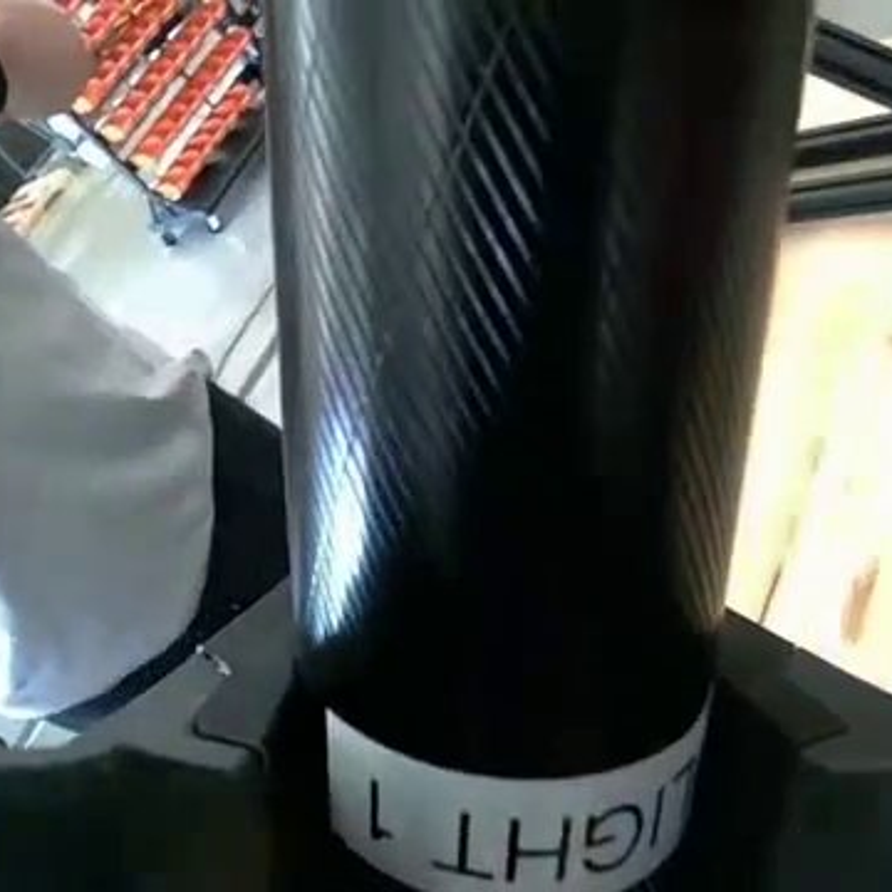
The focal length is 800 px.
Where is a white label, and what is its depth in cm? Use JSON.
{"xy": [516, 806], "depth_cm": 6.0}
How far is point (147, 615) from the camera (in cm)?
68.4
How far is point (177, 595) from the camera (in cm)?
69.9
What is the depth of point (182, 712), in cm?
6.2
